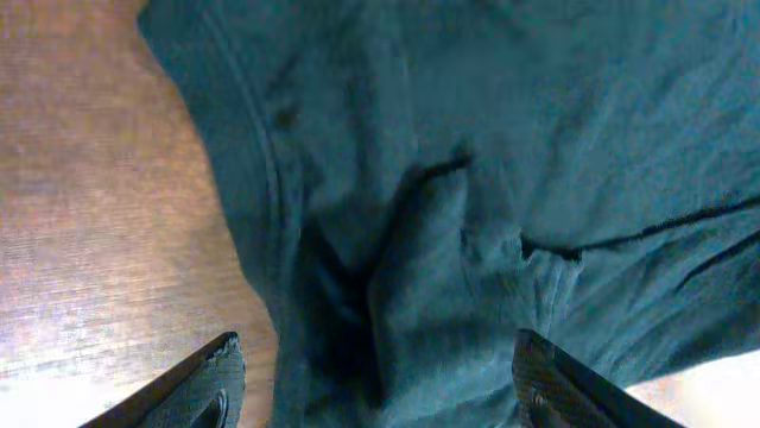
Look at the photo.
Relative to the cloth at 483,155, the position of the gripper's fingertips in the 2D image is lower.
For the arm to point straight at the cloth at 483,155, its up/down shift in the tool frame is 2 centimeters up.
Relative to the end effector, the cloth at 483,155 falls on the right.
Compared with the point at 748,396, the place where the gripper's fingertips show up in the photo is higher.
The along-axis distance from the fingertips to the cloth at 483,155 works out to 9 centimeters.
